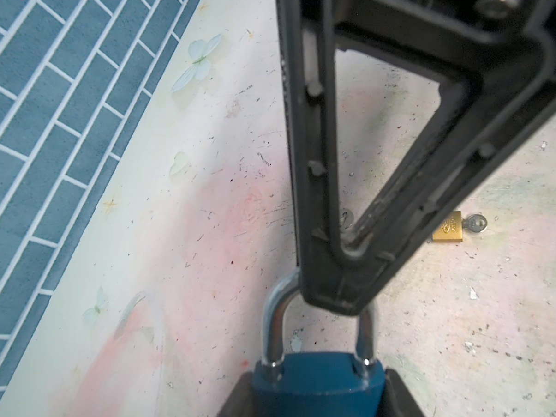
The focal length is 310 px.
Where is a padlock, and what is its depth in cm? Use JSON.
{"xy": [317, 392], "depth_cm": 8.0}
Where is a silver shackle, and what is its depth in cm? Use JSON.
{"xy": [363, 331], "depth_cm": 8.9}
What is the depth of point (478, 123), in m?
0.06
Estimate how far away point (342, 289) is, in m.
0.07
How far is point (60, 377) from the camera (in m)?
0.37
